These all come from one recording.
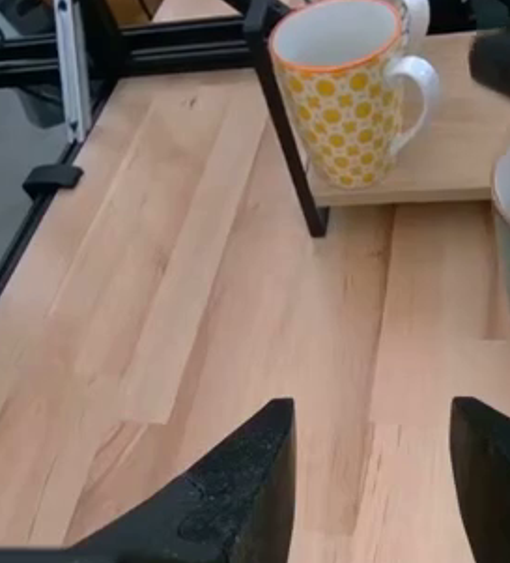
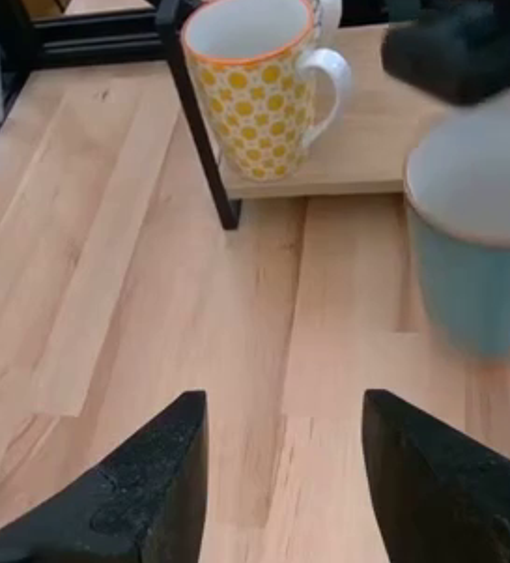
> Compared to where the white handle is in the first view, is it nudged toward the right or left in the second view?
left
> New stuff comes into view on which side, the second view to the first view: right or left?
left
